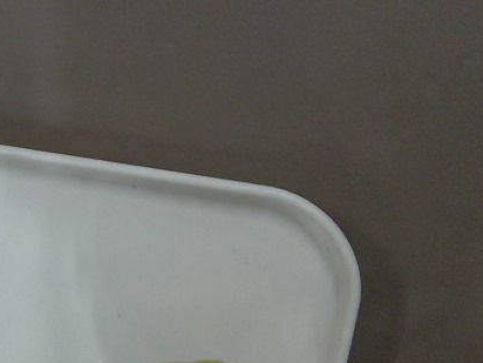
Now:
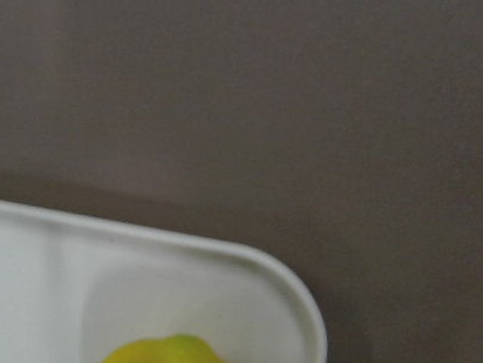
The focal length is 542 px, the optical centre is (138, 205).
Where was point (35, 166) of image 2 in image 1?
[54, 110]
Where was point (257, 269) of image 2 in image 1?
[289, 212]
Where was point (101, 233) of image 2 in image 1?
[123, 179]
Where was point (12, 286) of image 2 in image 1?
[30, 237]
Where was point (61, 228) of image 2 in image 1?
[81, 175]
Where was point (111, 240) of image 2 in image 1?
[135, 186]
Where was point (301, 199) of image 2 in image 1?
[337, 137]
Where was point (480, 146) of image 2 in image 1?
out of view
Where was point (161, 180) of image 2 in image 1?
[187, 121]
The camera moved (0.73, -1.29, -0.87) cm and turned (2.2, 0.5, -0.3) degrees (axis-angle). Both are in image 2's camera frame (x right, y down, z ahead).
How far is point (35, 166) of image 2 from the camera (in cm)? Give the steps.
In image 1: (54, 110)
Lens distortion: small
Without the rotation = (54, 110) rotated by (-2.2, -0.5, 0.3) degrees = (50, 131)
Disparity in y = 131 − 166 = -35 px
Pixels from centre = 131 − 205 = -74 px
Depth = (focal length × move down − pixels from centre × move ahead) / disparity = (542 × (-1.29) − (-74) × (-0.87)) / (-35) = (-699.18 − 64.38) / (-35) = -763.56 / (-35) = 21.8 cm
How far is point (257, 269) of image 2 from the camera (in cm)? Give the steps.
In image 1: (289, 212)
Lens distortion: small
Without the rotation = (289, 212) rotated by (-2.2, -0.5, 0.3) degrees = (284, 234)
Disparity in y = 234 − 269 = -35 px
Pixels from centre = 234 − 205 = 29 px
Depth = (focal length × move down − pixels from centre × move ahead) / disparity = (542 × (-1.29) − 29 × (-0.87)) / (-35) = (-699.18 − (-25.23)) / (-35) = -673.95 / (-35) = 19.3 cm
